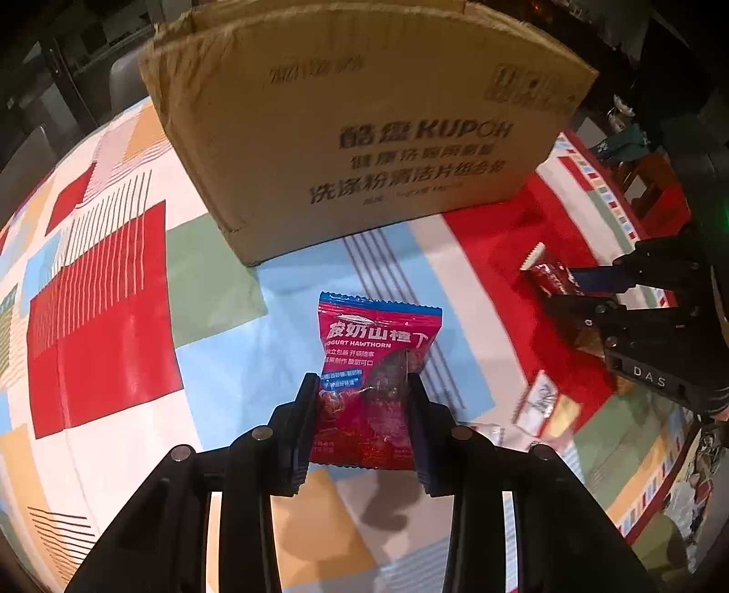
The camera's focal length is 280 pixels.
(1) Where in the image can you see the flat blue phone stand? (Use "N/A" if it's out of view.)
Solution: N/A
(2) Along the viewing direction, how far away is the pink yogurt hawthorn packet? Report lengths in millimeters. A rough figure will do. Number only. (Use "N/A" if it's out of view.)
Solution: 109
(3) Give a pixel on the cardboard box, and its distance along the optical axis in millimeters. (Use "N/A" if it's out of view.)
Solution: (365, 123), 100 millimeters
